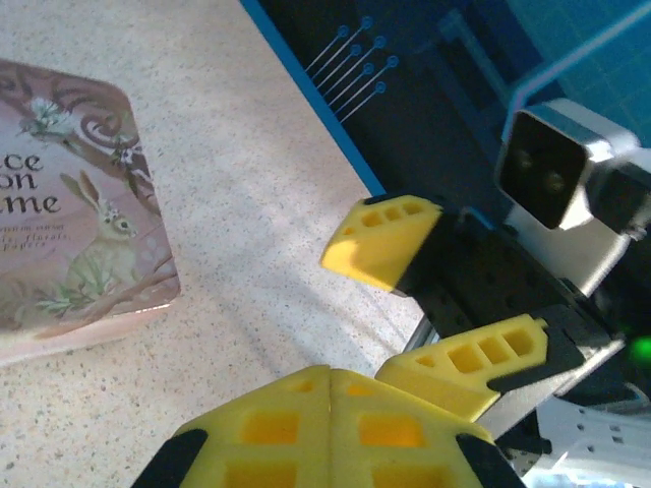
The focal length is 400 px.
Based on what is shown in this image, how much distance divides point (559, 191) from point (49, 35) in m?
0.46

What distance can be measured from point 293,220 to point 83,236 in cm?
28.5

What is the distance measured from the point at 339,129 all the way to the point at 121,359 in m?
0.52

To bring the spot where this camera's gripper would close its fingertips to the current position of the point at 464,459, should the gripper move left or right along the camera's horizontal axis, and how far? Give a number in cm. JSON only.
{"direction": "right", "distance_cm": 1.8}

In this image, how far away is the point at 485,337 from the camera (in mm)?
147

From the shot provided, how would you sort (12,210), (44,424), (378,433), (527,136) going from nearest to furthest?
1. (378,433)
2. (527,136)
3. (12,210)
4. (44,424)

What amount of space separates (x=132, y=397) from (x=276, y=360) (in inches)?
5.42

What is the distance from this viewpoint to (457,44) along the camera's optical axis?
1.868 feet

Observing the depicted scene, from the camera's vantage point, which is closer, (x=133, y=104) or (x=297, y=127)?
(x=133, y=104)

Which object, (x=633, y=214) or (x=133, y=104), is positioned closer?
(x=633, y=214)

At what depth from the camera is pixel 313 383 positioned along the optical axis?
0.08 m

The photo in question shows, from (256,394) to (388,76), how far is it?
64.6cm

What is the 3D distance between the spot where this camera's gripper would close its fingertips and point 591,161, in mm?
124

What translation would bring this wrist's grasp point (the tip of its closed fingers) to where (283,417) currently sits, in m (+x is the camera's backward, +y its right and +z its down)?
(0.023, -0.009, -0.003)

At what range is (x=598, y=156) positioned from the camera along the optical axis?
140mm

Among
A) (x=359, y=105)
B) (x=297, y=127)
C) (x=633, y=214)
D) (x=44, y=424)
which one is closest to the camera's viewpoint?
(x=633, y=214)

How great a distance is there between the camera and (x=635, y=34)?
1.545 ft

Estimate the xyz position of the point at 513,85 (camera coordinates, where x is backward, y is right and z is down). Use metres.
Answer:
(-0.553, 0.265, -0.222)

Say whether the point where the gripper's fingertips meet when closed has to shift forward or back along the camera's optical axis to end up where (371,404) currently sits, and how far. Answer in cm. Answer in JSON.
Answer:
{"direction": "back", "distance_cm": 2.1}

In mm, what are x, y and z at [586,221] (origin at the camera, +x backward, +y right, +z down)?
(-167, 111, -10)

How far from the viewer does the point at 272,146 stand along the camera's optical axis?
0.53 metres

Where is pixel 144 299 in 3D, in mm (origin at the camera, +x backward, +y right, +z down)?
(-243, -111, 35)

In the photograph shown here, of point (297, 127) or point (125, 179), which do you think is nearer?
point (125, 179)

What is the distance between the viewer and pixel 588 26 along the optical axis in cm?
48.9

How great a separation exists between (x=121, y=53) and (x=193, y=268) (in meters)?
0.26

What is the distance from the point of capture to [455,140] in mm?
622

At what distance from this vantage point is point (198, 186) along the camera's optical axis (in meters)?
0.42
